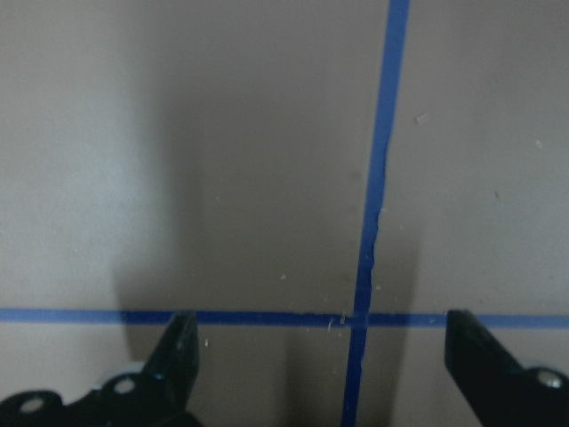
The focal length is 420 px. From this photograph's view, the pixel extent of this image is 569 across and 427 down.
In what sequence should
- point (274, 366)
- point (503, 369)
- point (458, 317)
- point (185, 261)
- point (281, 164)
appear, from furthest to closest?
point (274, 366) > point (185, 261) > point (281, 164) > point (458, 317) > point (503, 369)

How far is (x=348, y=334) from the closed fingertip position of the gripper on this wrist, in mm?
145

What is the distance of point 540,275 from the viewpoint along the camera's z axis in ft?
0.926

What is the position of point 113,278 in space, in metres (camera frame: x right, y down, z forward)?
(-0.117, 0.044, 0.273)

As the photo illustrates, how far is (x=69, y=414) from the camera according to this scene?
97mm

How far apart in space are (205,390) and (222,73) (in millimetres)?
226

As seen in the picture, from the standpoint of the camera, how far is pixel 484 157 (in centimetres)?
25.1

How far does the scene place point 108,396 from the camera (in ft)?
0.310

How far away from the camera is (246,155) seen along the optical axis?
0.808ft

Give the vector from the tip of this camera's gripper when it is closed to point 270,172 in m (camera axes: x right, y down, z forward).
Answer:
(-0.024, -0.063, 0.091)

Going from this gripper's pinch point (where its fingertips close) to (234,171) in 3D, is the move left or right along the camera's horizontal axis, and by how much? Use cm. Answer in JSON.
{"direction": "left", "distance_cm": 4.6}

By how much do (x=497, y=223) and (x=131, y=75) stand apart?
23.9 cm

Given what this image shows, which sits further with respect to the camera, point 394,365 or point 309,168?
point 394,365

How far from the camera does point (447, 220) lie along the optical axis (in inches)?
10.41

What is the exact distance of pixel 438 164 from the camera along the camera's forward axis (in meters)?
0.251

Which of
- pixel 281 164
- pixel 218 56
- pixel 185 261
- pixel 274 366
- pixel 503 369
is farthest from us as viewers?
pixel 274 366

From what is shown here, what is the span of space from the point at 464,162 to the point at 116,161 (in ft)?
0.682

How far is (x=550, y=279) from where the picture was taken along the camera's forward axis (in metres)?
0.284

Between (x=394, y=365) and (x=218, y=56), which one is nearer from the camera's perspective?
(x=218, y=56)

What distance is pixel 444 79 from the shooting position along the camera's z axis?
234mm

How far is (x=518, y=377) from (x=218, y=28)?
206 mm

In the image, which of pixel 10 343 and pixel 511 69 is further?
pixel 10 343

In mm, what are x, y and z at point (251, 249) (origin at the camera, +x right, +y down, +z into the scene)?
(-26, 24, 268)

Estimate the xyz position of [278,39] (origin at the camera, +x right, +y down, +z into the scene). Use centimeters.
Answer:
(-0.7, -9.3, 22.4)

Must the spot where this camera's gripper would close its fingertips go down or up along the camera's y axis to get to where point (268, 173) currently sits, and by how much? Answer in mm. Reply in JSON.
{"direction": "up", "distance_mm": 62}

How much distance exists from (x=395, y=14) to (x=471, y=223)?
5.33 inches

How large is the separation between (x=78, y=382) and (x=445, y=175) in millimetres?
295
